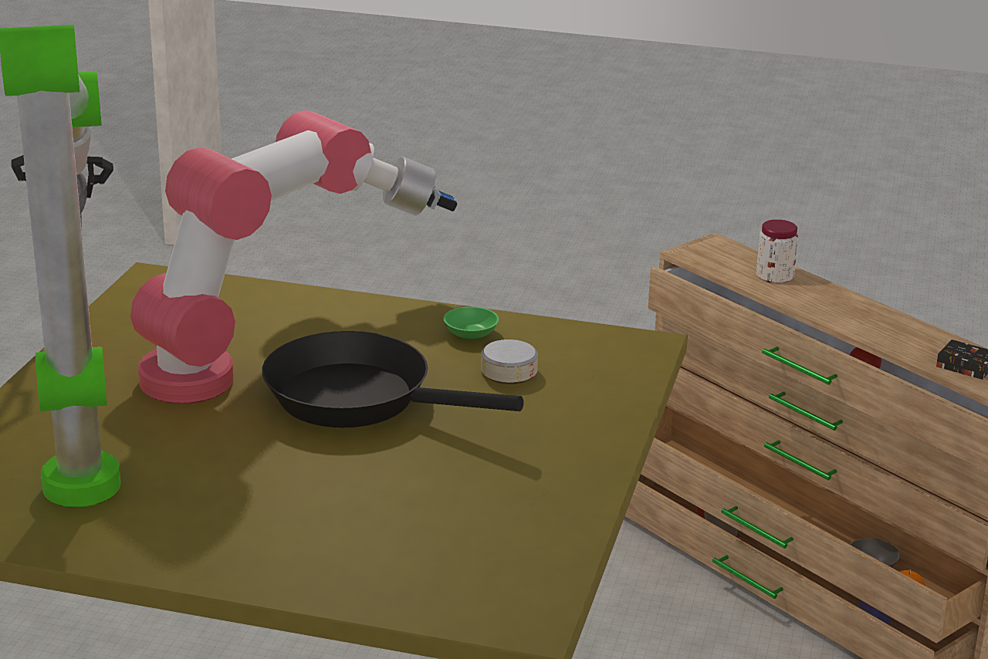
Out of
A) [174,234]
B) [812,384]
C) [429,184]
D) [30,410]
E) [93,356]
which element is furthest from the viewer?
[174,234]

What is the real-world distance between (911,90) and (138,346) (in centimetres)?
446.7

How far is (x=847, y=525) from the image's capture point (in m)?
3.688

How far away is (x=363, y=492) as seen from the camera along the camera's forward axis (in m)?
2.389

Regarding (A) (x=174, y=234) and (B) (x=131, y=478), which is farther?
(A) (x=174, y=234)

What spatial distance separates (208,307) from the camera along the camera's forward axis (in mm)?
2561

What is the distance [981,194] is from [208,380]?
3.707 m

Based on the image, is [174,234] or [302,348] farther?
[174,234]

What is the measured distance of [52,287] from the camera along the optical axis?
7.217 ft

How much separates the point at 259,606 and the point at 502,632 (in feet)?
0.964

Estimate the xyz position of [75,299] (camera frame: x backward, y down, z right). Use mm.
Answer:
(-2218, -38, -515)

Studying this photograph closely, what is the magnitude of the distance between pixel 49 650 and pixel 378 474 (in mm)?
1344

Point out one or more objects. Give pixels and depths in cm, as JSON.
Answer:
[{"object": "can", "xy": [509, 361], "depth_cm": 265.9}, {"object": "pan", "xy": [359, 380], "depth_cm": 266.4}]

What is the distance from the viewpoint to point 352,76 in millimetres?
6628

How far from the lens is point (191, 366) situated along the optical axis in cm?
260.2

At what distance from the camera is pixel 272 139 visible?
6029mm

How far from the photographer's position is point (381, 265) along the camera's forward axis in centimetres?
513.7

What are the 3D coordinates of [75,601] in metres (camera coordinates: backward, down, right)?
(-3.640, 0.550, -0.846)
